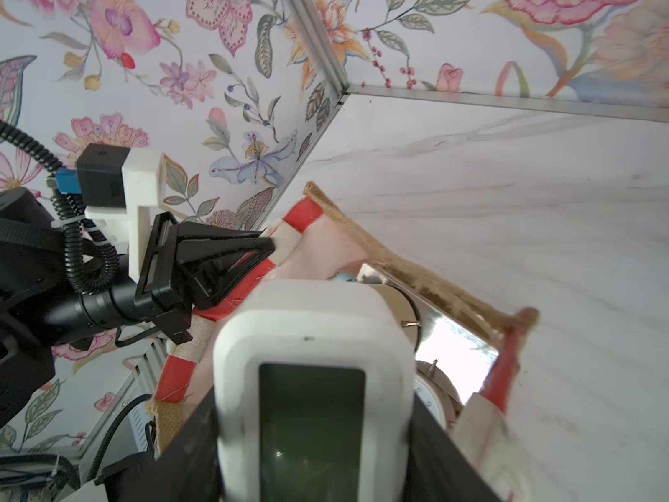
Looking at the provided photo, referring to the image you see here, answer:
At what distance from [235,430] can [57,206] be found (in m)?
0.200

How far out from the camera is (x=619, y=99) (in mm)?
417

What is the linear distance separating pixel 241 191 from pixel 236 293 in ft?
1.439

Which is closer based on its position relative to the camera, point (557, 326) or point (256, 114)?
point (557, 326)

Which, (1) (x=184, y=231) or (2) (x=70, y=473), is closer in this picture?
(1) (x=184, y=231)

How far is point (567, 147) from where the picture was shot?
40.7cm

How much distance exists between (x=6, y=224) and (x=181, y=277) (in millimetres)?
111

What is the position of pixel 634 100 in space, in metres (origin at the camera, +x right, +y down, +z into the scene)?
(0.400, -0.188, 0.409)

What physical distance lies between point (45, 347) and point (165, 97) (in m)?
0.428

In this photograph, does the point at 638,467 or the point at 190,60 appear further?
the point at 190,60

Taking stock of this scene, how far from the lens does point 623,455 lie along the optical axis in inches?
11.23

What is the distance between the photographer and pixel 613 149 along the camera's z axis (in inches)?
15.04

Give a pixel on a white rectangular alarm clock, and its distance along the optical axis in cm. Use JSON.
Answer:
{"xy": [312, 347], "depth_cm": 6.8}

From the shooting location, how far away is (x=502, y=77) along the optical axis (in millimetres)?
478

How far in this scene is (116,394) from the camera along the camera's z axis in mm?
621

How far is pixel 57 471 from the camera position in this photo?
0.565m

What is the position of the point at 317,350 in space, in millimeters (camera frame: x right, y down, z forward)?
(-5, 22, 68)

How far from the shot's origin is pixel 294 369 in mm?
69
